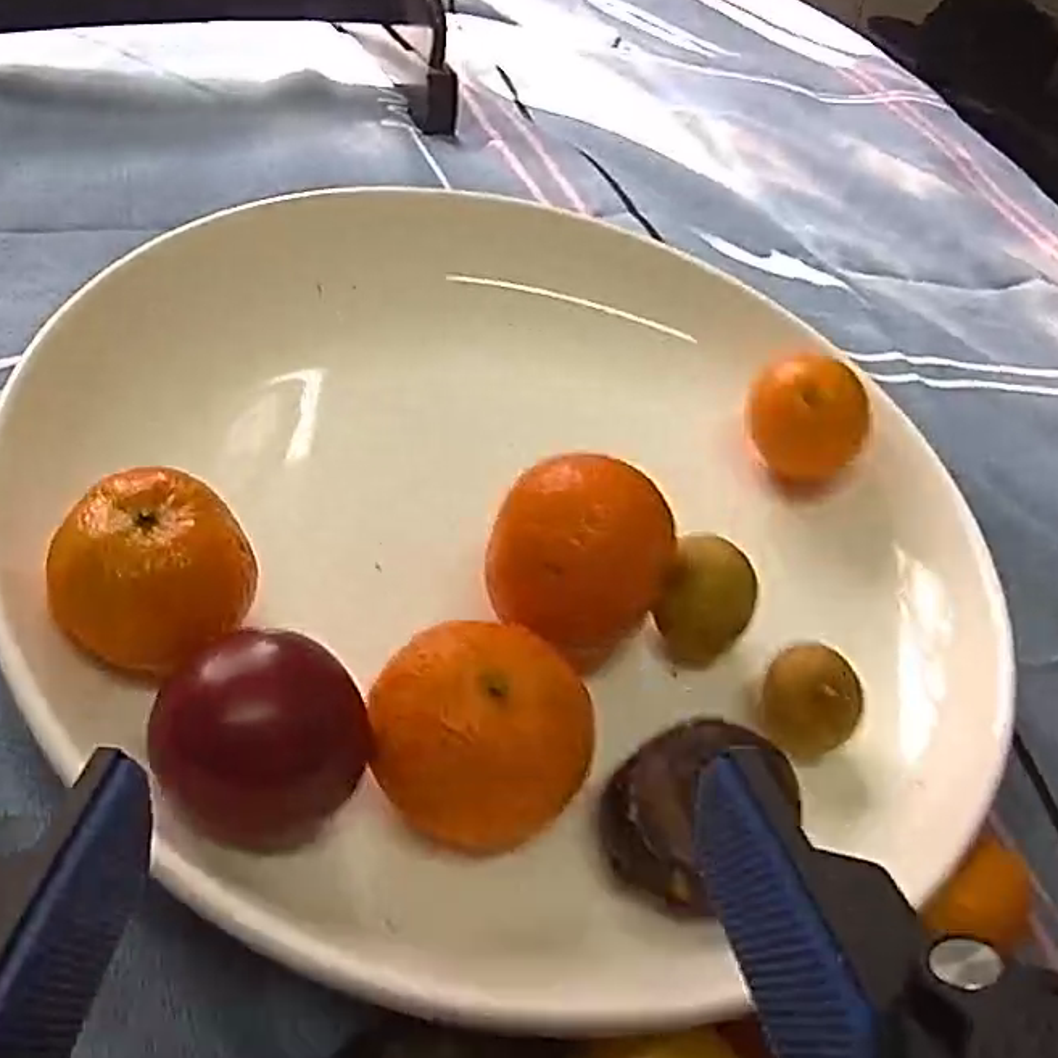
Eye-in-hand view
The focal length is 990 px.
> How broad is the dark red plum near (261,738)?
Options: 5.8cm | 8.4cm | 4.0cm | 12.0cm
4.0cm
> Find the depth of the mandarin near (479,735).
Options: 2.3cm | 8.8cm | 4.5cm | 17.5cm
17.5cm
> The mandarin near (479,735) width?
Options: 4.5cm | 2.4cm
4.5cm
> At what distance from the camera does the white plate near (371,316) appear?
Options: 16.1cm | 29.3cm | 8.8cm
29.3cm
